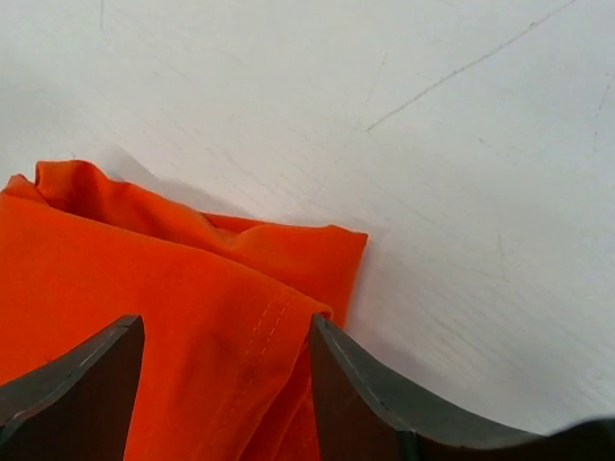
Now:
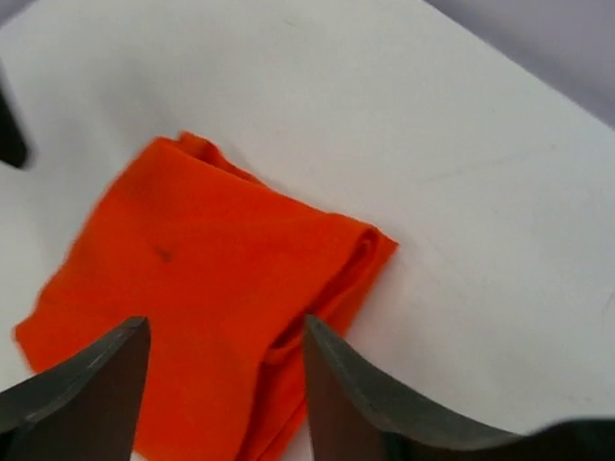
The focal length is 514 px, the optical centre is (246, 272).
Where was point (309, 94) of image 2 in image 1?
[188, 51]
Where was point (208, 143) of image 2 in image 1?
[80, 164]
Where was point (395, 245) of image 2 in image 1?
[365, 237]
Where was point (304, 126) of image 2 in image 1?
[194, 96]
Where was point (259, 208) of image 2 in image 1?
[167, 243]
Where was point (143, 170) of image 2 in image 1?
[3, 235]
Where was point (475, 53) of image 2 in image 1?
out of view
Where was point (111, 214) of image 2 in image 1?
out of view
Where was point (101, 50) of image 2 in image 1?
out of view
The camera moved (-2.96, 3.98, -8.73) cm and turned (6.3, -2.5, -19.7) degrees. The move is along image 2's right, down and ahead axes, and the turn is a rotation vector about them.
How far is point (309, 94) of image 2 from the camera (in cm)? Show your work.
Same point in image 1: (188, 51)
Lens distortion: small
Without the rotation = (188, 51) rotated by (-6.3, 2.5, 19.7) degrees = (277, 112)
Shift in x = 277 - 309 = -32 px
Pixels from centre = 277 - 246 = 31 px
Depth = (focal length * move right - pixels from centre * move ahead) / shift = (514 * (-2.96) - 31 * (-8.73)) / (-32) = (-1521.44 - (-270.63)) / (-32) = -1250.81 / (-32) = 39.1 cm
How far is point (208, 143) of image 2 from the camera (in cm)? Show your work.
Same point in image 1: (80, 164)
Lens distortion: small
Without the rotation = (80, 164) rotated by (-6.3, 2.5, 19.7) degrees = (142, 178)
Shift in x = 142 - 208 = -66 px
Pixels from centre = 142 - 246 = -104 px
Depth = (focal length * move right - pixels from centre * move ahead) / shift = (514 * (-2.96) - (-104) * (-8.73)) / (-66) = (-1521.44 - 907.92) / (-66) = -2429.36 / (-66) = 36.8 cm
